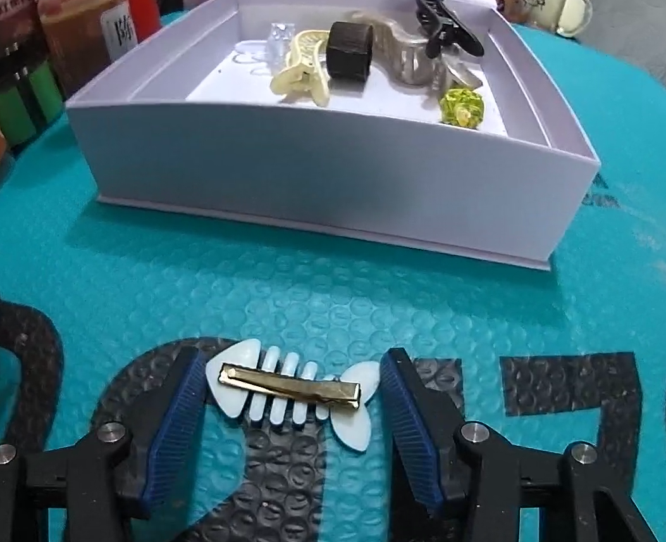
### In terms of distance to the camera, which is greater: the white fishbone hair clip at (293, 390) or the point at (45, 291)?
the point at (45, 291)

### Say the depth of the point at (605, 259).
16.0 centimetres

### Please estimate how far the white fishbone hair clip at (293, 390) lies from the point at (563, 21).
53.0 centimetres

